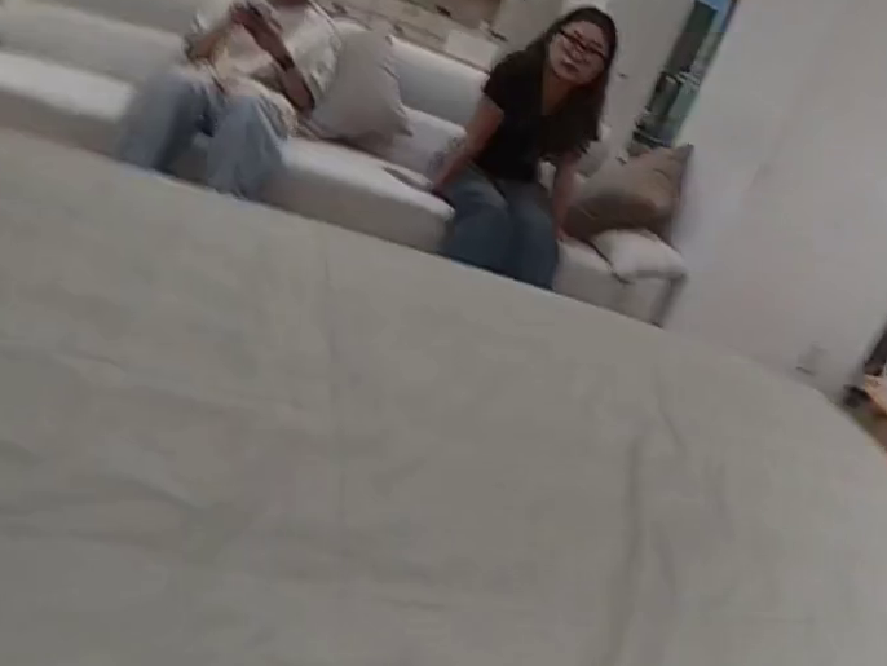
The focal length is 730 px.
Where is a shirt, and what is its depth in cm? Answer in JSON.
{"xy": [532, 139], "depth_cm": 212.7}
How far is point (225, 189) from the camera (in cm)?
171.0
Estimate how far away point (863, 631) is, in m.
0.662
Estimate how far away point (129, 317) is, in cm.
62.8
